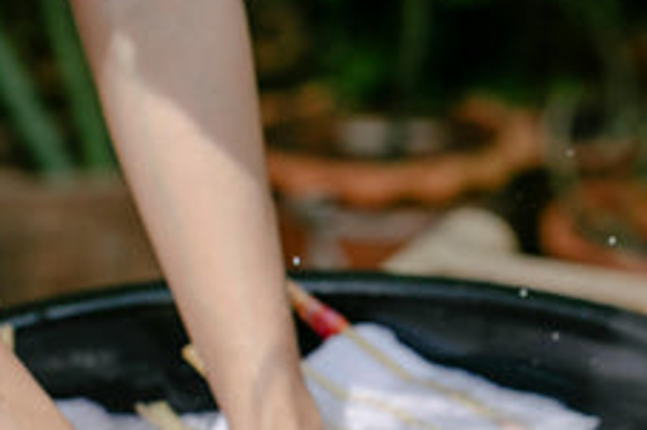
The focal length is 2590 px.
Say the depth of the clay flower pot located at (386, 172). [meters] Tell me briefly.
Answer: The camera is 2.41 meters from the clay flower pot located at (386, 172).
